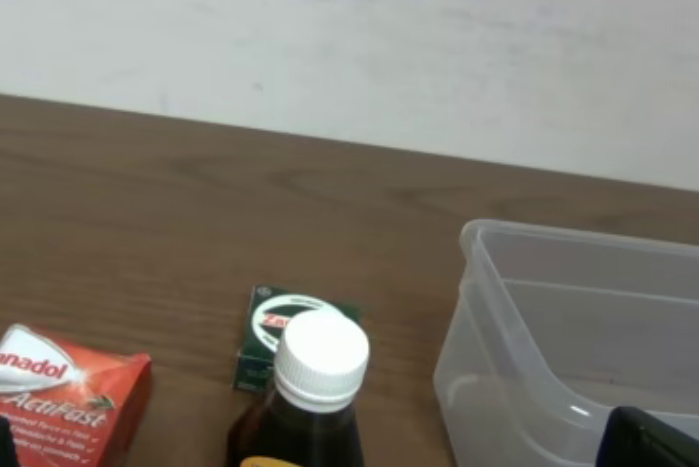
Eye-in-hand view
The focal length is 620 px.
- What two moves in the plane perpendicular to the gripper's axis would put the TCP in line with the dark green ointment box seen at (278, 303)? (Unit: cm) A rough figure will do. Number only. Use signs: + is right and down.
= [-1, 12]
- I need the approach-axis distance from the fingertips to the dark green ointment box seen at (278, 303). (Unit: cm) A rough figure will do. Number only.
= 22
